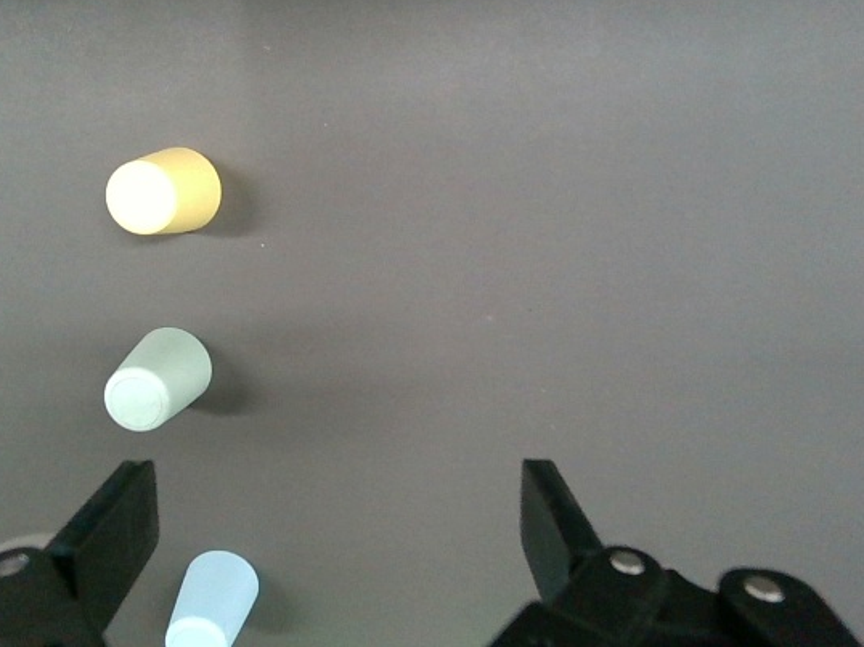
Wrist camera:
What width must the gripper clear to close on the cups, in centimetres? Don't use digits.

Seven centimetres.

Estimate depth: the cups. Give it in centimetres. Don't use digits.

Fifty-one centimetres.

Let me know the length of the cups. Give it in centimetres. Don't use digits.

Ten centimetres.

